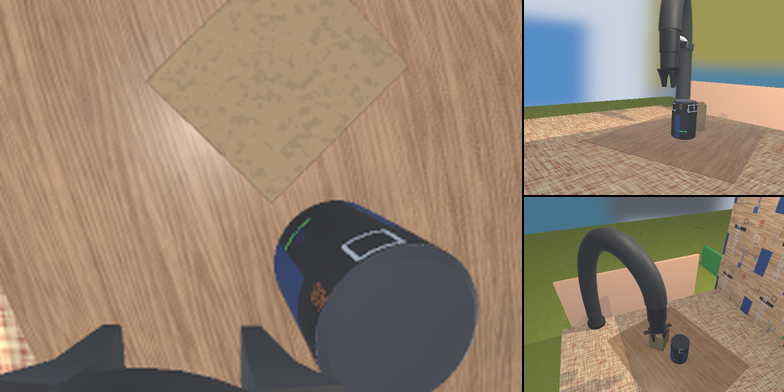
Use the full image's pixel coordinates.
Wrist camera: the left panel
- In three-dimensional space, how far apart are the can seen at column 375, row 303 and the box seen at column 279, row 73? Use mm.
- 93 millimetres.
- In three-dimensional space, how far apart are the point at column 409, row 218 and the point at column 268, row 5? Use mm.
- 171 millimetres.
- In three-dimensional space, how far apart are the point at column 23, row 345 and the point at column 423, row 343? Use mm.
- 241 millimetres.
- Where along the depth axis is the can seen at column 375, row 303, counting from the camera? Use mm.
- 169 millimetres.
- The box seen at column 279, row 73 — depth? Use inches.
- 6.7 inches.
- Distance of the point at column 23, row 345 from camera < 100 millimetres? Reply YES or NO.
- NO.
